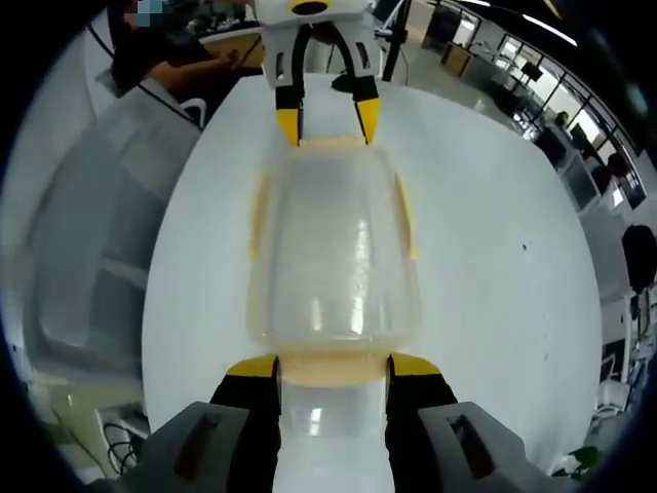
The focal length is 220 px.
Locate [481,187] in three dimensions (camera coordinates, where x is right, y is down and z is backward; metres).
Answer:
(0.275, -0.120, -0.317)

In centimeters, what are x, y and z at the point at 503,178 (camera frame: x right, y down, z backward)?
(37.8, -16.5, -34.8)

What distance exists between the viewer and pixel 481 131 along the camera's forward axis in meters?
0.420

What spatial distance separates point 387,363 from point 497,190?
0.413m

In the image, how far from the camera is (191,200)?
245 mm

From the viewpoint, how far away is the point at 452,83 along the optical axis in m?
2.435

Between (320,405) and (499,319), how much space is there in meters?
0.254

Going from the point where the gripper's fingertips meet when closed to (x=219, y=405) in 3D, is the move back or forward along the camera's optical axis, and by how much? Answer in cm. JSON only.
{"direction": "back", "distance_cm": 7.2}

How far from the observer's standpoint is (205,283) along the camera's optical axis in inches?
8.19

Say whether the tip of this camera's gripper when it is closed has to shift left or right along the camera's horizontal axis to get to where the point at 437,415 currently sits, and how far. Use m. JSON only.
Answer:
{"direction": "right", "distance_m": 0.024}

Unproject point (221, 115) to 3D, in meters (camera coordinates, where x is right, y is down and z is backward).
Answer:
(-0.218, -0.271, -0.325)

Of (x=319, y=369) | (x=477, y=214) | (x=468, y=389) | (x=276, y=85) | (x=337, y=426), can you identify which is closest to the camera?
(x=319, y=369)

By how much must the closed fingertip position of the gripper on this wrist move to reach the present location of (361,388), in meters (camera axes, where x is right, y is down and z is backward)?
(0.018, 0.080, -0.058)

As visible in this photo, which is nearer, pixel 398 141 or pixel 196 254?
pixel 196 254

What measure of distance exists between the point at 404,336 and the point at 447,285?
0.307ft

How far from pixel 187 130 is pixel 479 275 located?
0.531 metres

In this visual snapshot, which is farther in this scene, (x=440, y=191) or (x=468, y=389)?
(x=440, y=191)

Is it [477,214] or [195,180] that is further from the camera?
[477,214]

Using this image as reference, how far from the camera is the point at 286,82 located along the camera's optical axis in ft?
0.468

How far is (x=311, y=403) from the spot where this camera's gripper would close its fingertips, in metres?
0.108

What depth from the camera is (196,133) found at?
0.299 m

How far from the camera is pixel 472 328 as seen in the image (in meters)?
0.218

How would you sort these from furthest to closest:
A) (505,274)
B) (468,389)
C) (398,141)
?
(398,141) → (505,274) → (468,389)

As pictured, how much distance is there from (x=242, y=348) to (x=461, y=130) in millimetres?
591

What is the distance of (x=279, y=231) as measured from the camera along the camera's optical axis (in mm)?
208

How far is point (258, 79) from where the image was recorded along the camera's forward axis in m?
0.399

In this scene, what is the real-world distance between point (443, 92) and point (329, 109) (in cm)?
305.3
